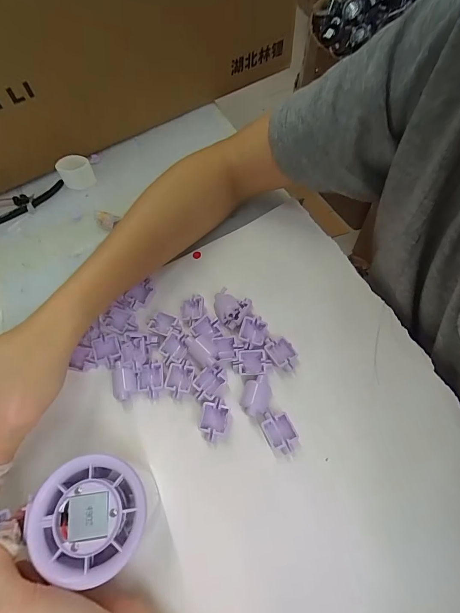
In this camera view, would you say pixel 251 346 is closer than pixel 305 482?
No

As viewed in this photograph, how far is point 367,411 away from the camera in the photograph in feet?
0.795

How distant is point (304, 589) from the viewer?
0.665 ft

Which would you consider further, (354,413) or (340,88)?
(354,413)

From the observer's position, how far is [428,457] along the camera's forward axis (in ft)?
0.733

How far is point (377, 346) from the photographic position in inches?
10.07

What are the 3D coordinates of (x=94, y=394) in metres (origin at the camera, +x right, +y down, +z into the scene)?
(-0.105, 0.068, 0.261)

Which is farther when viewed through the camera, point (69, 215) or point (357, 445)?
point (69, 215)

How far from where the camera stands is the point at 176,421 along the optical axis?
0.806 feet

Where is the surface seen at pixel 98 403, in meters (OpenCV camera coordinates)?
(-0.100, 0.074, 0.256)

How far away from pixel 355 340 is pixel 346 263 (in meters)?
0.065

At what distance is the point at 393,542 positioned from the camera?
0.211m

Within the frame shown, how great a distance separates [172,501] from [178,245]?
0.637 feet

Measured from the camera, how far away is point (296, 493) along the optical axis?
0.746 ft

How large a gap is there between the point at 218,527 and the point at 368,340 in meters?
0.168

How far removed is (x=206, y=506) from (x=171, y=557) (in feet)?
0.112

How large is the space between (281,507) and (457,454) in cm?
12.0

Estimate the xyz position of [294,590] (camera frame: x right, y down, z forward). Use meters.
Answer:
(0.039, 0.170, 0.202)

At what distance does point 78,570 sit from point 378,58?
12.65 inches

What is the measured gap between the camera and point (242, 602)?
0.651ft

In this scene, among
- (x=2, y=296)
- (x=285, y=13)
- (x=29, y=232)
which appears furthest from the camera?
(x=285, y=13)

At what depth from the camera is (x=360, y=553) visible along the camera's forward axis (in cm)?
21.1

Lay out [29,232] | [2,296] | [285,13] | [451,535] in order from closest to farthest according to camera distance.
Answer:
[451,535] < [2,296] < [29,232] < [285,13]
